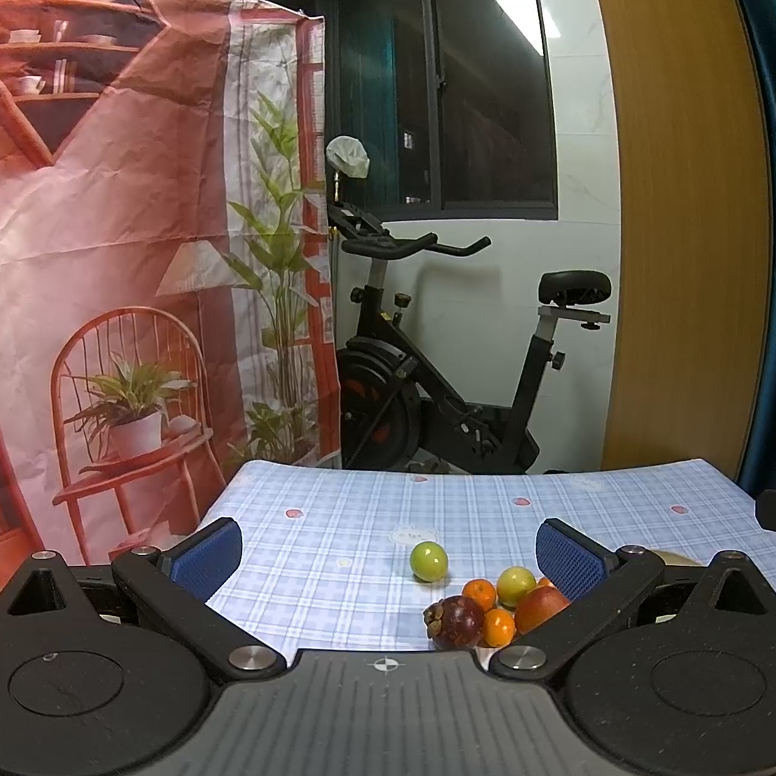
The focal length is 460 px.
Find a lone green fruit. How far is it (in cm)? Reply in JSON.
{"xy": [428, 560], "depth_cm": 48.5}
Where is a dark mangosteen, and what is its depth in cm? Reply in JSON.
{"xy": [456, 620], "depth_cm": 36.5}
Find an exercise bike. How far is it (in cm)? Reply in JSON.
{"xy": [440, 384], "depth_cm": 136.5}
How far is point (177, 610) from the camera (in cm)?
7.0
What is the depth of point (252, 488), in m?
0.72
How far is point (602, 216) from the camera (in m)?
1.22
